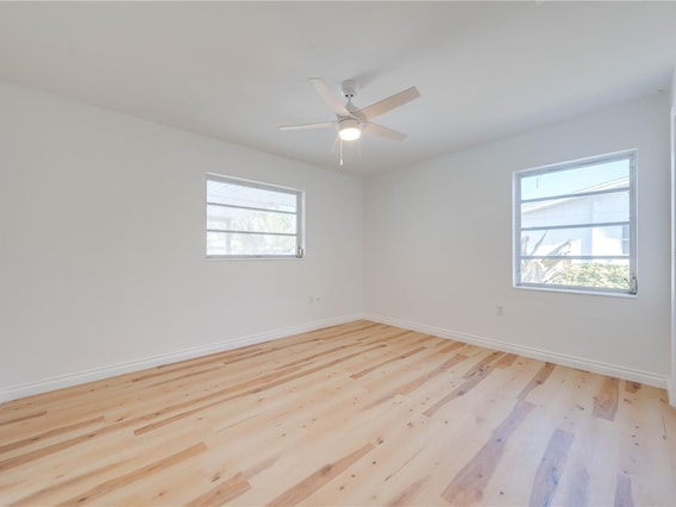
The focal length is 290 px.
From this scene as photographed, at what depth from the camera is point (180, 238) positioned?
3.19 m

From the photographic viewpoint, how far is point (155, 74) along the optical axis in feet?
7.25

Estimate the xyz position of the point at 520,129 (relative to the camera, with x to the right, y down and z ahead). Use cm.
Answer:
(200, -137, 324)

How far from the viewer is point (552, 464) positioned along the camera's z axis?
1650mm

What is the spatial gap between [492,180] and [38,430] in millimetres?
4725

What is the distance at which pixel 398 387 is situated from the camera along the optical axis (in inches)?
101

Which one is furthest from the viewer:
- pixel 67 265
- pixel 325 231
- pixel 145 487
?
pixel 325 231

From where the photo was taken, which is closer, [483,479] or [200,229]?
[483,479]

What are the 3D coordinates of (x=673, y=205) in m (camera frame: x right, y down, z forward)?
(2.53, -0.37, 2.25)

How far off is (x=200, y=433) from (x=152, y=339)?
4.97 ft

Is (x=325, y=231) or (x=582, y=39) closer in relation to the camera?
(x=582, y=39)

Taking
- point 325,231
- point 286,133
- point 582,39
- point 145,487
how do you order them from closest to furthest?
point 145,487
point 582,39
point 286,133
point 325,231

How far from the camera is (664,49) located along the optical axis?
199 centimetres

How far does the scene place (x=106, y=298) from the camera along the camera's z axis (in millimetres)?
2726

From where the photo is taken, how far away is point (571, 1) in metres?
1.62

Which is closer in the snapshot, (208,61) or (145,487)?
(145,487)

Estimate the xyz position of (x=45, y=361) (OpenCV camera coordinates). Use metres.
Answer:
(-2.47, 0.91, 2.45)

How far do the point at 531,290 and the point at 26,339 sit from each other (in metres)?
4.84

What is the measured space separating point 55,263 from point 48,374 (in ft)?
3.08

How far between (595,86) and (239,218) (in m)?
3.76

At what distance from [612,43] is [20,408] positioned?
16.0ft

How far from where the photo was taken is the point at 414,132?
10.8 feet

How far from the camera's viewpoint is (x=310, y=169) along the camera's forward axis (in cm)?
445
